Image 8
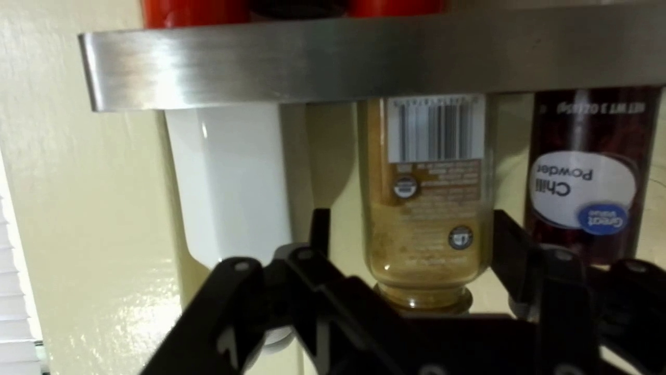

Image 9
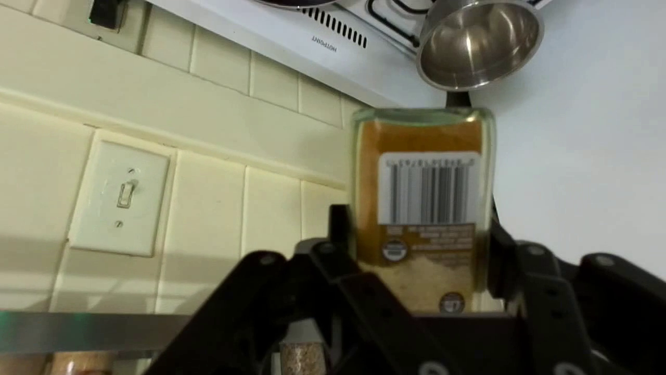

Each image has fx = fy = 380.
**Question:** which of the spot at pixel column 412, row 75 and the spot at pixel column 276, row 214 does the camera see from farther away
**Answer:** The spot at pixel column 412, row 75.

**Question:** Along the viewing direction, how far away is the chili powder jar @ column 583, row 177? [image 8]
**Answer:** 0.144 m.

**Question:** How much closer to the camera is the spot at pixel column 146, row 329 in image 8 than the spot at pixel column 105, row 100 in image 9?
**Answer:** 0.178 m.

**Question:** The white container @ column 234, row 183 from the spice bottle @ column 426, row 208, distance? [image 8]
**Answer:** 0.077 m.

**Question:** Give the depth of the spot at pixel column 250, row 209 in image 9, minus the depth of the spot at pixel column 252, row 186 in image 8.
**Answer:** 0.315 m.

